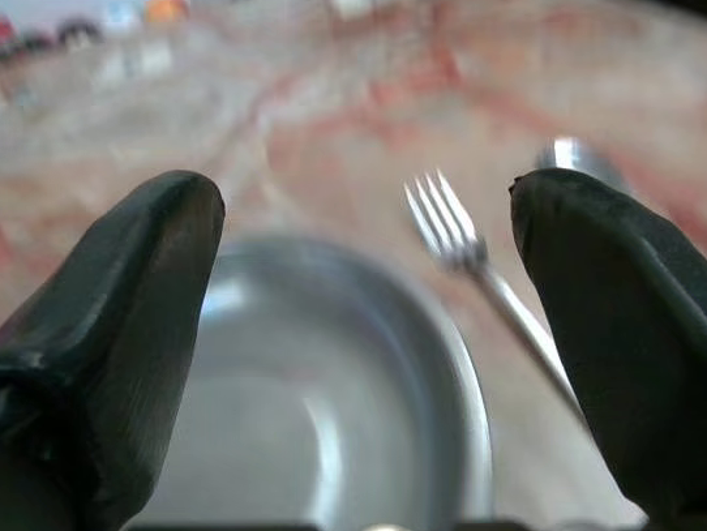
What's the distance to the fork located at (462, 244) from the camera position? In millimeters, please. 216 mm
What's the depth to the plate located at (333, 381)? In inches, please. 6.9 in
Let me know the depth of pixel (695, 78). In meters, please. 0.282 m
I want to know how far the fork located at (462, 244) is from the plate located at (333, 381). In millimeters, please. 80 mm
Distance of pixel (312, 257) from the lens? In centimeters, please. 19.2 cm
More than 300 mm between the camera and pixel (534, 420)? No
